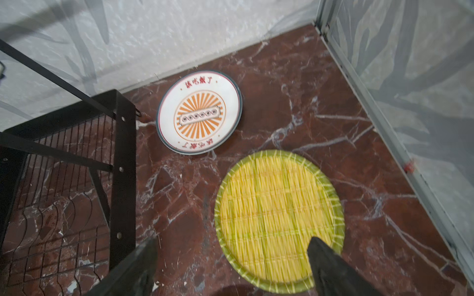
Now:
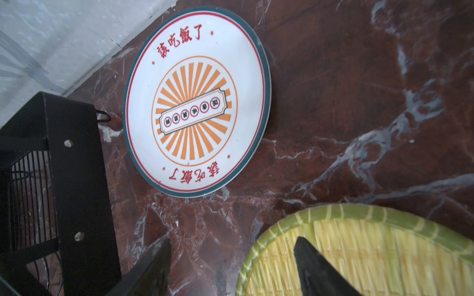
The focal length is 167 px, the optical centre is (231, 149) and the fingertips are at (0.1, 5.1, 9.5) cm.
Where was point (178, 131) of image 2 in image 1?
[190, 124]
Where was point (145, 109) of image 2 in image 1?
[170, 111]
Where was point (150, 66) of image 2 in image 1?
[179, 90]
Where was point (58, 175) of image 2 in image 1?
[118, 133]
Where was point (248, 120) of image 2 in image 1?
[230, 120]
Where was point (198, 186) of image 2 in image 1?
[200, 149]
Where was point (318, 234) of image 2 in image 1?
[257, 165]
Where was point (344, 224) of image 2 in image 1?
[267, 159]
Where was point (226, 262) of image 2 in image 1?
[210, 194]
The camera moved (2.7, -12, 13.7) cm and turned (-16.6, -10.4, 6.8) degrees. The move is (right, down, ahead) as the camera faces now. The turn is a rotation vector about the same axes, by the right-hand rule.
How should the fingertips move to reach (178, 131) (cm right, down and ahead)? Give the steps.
Match in image 1: (190, 124)
Lens distortion: small
With the camera's turn undone = (190, 124) rotated by (16.6, 10.4, -6.8) degrees = (213, 76)
Parallax in y = 76 - 131 = -55 px
Pixels from centre = 76 - 149 = -73 px
Depth = (focal length · move down - pixels from centre · move ahead) / parallax = (167 · (-12) - (-73) · 13.7) / (-55) = (-2004 - (-1000.1)) / (-55) = -1003.9 / (-55) = 18.3 cm
Right of the camera ≈ -5.8 cm
Down from the camera ≈ -1.8 cm
Offset = (right, down, depth) - fingertips = (-5.8, -1.8, 18.3) - (0.1, 5.1, 9.5) = (-5.9, -6.9, 8.8) cm
If I closed now, would that point be between the fingertips? no
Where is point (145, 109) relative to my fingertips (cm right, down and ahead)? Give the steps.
Match in image 1: (170, 111)
Lens distortion: small
With the camera's turn undone = (170, 111) rotated by (16.6, 10.4, -6.8) degrees = (191, 65)
Parallax in x = 191 - 145 = 46 px
Pixels from centre = 191 - 231 = -40 px
Depth = (focal length · move right - pixels from centre · move ahead) / parallax = (167 · 2.7 - (-40) · 13.7) / 46 = (450.9 - (-548)) / 46 = 998.9 / 46 = 21.7 cm
Right of the camera ≈ -11.3 cm
Down from the camera ≈ -4.8 cm
Offset = (right, down, depth) - fingertips = (-11.3, -4.8, 21.7) - (0.1, 5.1, 9.5) = (-11.4, -9.9, 12.2) cm
If I closed now, would that point be between the fingertips? no
